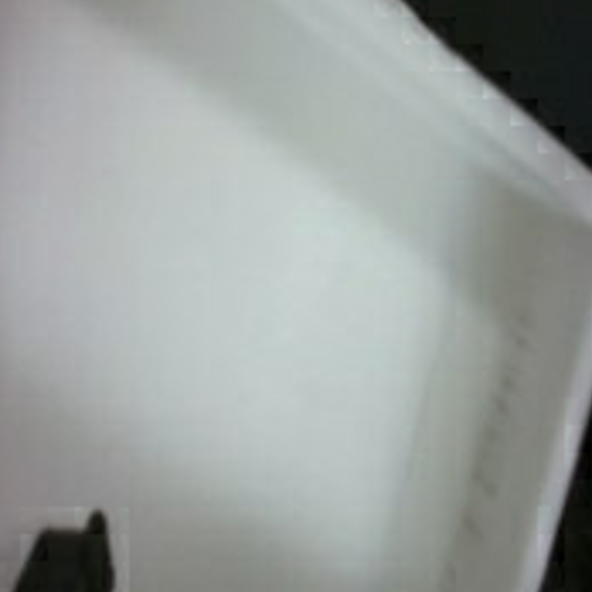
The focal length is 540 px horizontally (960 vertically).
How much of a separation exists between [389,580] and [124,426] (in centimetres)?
6.5

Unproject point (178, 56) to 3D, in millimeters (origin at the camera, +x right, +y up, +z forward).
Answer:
(-24, 28, 111)

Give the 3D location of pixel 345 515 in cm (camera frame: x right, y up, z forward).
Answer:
(1.2, -2.9, 12.7)

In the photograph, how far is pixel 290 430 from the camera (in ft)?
0.404

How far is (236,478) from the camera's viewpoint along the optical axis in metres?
0.122

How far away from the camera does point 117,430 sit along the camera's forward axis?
117 millimetres

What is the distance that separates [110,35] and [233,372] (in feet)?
0.154

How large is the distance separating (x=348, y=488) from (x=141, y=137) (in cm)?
6.4

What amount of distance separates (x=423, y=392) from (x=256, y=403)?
0.039m

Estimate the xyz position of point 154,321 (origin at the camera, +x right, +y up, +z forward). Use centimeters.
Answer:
(-3.0, -0.3, 11.6)

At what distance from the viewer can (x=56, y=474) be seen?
0.381 feet

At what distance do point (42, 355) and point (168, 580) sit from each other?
0.128 ft

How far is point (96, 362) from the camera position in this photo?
0.378 feet

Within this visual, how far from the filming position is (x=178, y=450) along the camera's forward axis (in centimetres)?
12.0

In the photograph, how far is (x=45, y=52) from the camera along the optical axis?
10.7 centimetres

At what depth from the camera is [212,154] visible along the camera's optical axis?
11.4 cm

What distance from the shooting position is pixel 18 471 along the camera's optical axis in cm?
11.5

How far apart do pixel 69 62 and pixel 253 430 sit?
5.8 cm
